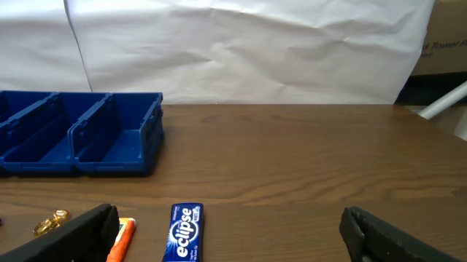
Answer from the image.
To aim the arm at the blue pack seen at (185, 228), jog it 5.3 centimeters left and 14.3 centimeters down.
Along the camera's viewing axis, the blue tray seen at (90, 131) is 36.6 centimeters out.
Seen from the wrist camera, the blue tray seen at (90, 131) is offset from the fingertips by 22.4 centimeters left.
Counting only the direction the gripper points, the blue pack seen at (185, 228) is ahead of the jaw tips by 10.7 centimeters.
